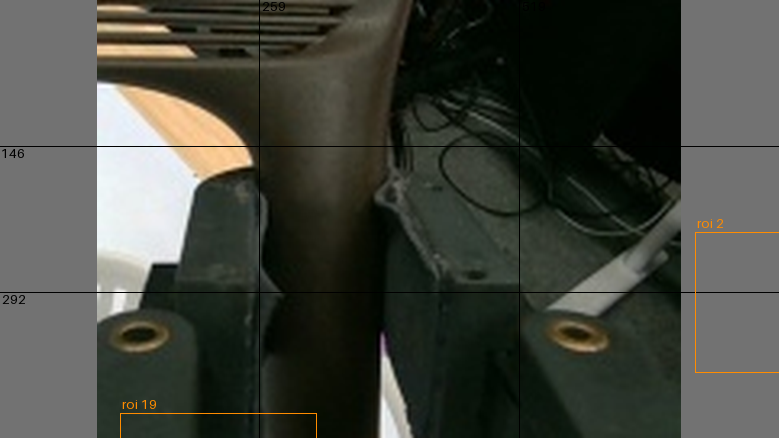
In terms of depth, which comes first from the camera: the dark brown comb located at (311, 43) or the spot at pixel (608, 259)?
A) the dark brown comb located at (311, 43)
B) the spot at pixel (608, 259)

A)

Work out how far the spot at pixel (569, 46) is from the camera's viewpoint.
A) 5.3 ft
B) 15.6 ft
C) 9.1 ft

A)

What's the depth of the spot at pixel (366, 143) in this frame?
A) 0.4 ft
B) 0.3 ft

B)

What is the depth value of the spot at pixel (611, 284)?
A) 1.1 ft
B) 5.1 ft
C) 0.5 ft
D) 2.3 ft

B)

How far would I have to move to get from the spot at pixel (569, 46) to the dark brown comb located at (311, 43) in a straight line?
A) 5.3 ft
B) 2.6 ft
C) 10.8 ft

A)

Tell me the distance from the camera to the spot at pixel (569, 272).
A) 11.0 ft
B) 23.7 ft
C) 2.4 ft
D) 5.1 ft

D)

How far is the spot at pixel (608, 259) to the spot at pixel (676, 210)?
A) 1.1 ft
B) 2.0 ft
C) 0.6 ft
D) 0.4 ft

C)

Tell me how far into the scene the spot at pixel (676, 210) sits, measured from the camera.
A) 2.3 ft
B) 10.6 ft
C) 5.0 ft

C)

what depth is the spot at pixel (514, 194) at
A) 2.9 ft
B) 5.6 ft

B)

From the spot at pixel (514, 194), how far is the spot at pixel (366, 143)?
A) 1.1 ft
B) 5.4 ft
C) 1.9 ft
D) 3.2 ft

B)

